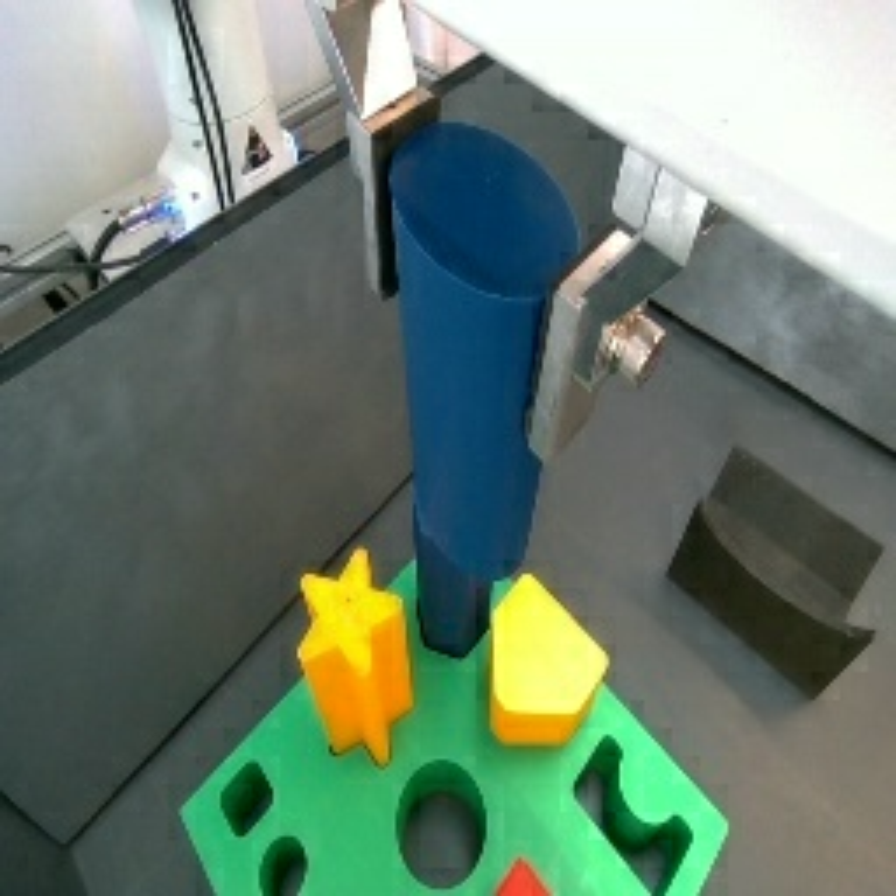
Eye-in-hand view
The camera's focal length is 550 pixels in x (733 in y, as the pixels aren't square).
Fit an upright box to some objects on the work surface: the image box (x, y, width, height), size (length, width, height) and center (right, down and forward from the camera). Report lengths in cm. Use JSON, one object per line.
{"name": "black curved block", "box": [668, 448, 214, 248], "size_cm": [11.8, 11.0, 6.3], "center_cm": [25.8, 6.2, 42.9]}

